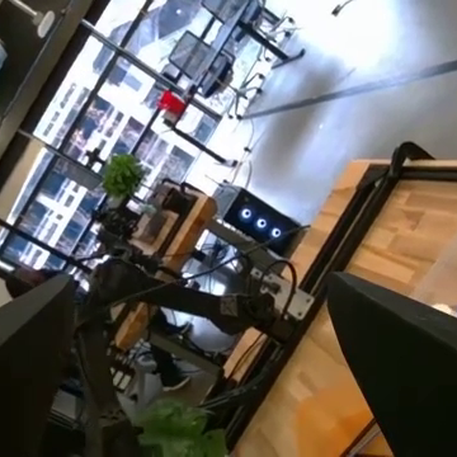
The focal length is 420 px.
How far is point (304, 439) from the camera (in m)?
0.608
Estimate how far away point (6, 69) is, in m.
4.043
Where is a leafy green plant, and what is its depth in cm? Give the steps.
Position in the image: (125, 173)
Opposite edges: (123, 155), (123, 197)
Size in the image = 197 − 155 = 42 px
Real size ≈ 19.0 cm
Distance from the camera = focal length × real size ÷ size in the image = 420 × 19.0 ÷ 42 = 190.0 cm
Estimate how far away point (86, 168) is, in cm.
423.9
